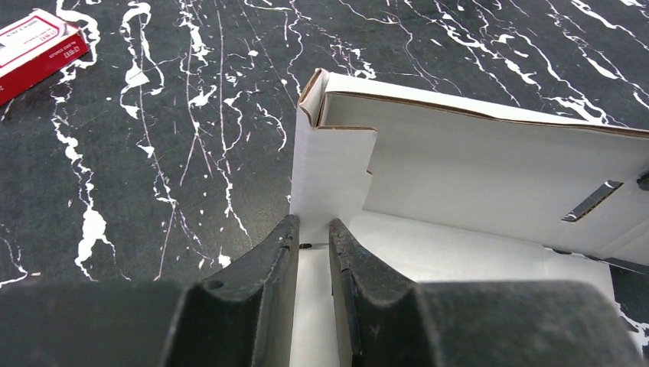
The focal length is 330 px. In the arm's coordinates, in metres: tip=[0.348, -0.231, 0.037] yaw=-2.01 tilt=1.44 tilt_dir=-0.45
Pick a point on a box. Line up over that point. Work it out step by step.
Box: pixel (41, 41)
Where the gripper would land: (313, 225)
Offset right in the image ~ -0.171 m
Offset up in the image ~ 0.122 m
Image right, in the arm's axes = (cos(yaw), sin(yaw)) = (cos(-2.01), sin(-2.01)) = (-0.425, -0.905)
Image up, in the arm's axes = (-sin(yaw), cos(yaw)) = (0.905, -0.425)
Move = offset right * image right + offset up * image up = -0.171 * (-0.425, -0.905) + 0.122 * (0.905, -0.425) = (0.183, 0.103) m
Target = tip + move = (0.348, -0.231) + (0.183, 0.103) = (0.531, -0.128) m
Distance to move = sqrt(0.183**2 + 0.103**2) = 0.210 m
Lined up already (within 0.02 m)? 0.210 >= 0.02, so no
